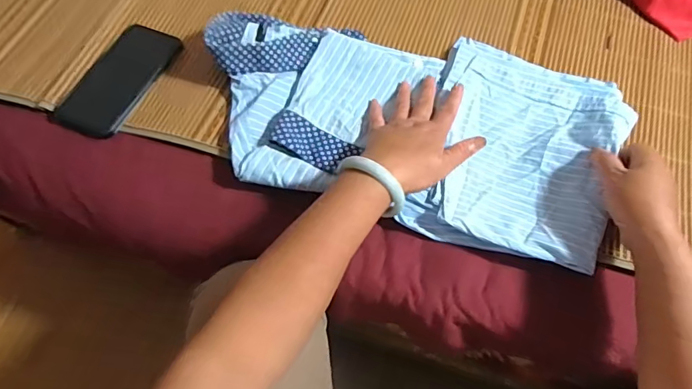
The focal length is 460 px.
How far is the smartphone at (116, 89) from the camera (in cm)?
56.5
